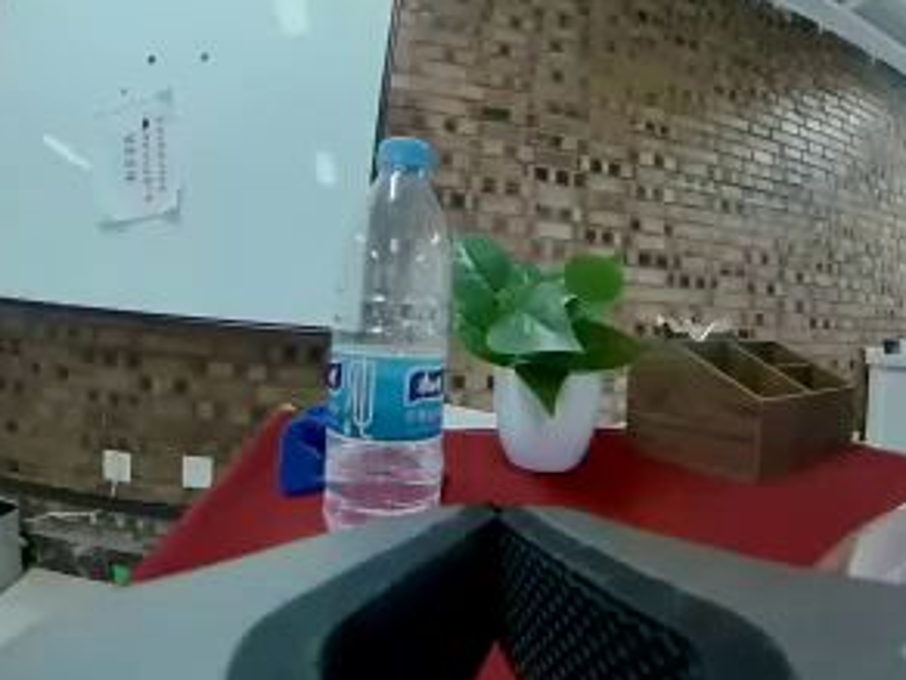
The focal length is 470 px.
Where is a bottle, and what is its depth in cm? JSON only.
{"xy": [389, 336], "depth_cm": 22.6}
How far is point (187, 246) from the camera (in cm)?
96.0
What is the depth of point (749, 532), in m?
0.256
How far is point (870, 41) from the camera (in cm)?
220.0
